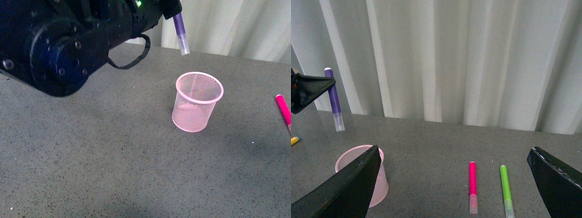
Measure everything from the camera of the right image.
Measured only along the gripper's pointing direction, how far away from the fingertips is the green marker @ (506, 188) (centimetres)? 18.1 centimetres or so.
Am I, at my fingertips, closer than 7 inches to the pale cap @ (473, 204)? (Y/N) N.
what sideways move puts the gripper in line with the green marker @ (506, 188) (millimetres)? Should be 144 millimetres right.
